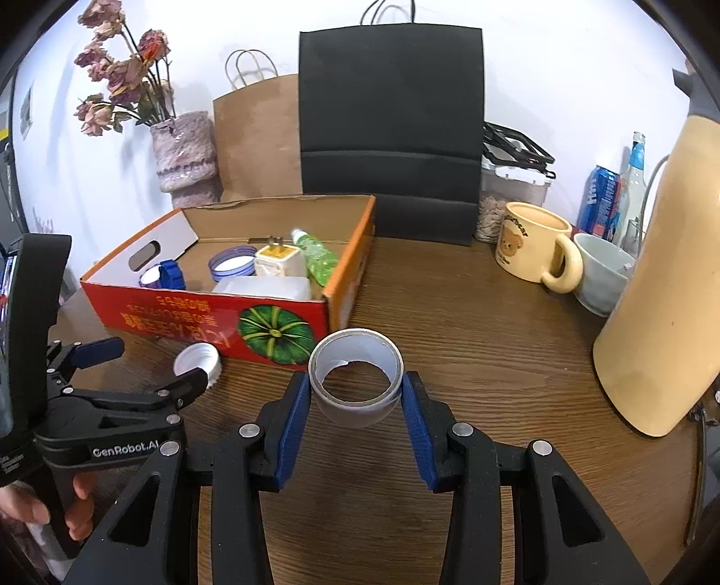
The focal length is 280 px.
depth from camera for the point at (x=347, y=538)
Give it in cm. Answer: 10.8 cm
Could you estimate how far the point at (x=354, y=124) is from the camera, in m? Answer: 0.313 m
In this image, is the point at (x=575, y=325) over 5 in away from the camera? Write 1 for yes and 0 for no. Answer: 1
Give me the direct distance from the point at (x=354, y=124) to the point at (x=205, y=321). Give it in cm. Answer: 30.4 cm
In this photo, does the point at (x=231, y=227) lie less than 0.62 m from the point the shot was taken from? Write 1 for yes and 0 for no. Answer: 1
